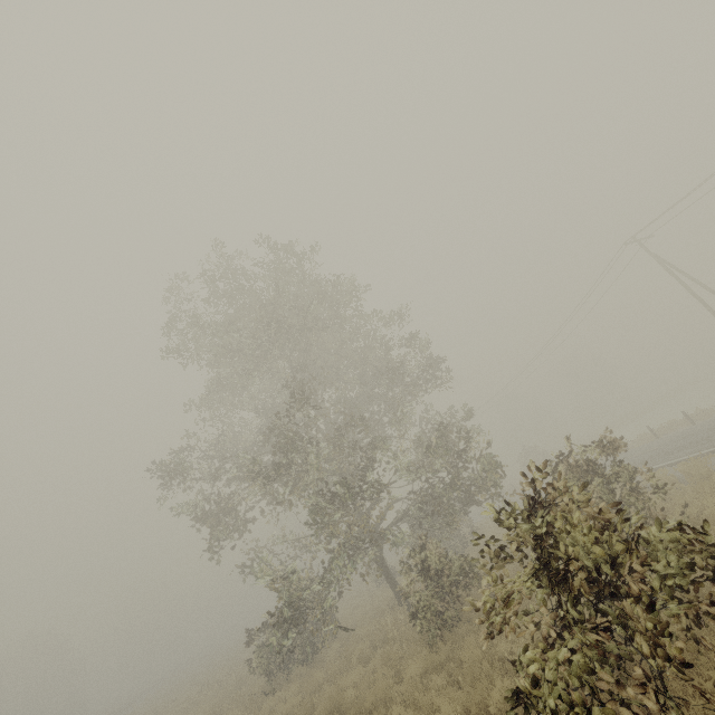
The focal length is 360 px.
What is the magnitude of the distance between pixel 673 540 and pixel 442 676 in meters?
7.37

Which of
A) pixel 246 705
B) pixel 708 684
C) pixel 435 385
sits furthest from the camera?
pixel 435 385

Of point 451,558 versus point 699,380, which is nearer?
point 451,558

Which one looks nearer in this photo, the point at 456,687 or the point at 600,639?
the point at 600,639

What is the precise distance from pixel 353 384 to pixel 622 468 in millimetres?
12915

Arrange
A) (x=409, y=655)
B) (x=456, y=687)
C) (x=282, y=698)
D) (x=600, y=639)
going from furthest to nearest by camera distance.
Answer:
(x=282, y=698), (x=409, y=655), (x=456, y=687), (x=600, y=639)

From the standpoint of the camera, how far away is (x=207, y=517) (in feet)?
55.7

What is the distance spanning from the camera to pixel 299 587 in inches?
474

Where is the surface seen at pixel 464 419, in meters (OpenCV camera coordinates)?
(5.82, 3.38, 19.50)

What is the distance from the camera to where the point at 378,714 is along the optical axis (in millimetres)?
7262

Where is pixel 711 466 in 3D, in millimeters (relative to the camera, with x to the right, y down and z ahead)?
(12224, 3766, 12359)

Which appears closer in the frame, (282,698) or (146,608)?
(282,698)

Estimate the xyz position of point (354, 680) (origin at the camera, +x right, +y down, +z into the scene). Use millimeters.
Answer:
(-84, 9697, 10719)

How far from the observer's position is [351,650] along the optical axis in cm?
1378

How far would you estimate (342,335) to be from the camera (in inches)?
798

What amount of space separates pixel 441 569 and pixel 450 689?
3676 mm

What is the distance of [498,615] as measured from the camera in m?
4.33

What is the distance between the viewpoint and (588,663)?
3.75 meters

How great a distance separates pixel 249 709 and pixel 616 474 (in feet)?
50.8

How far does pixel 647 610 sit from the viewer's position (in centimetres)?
343
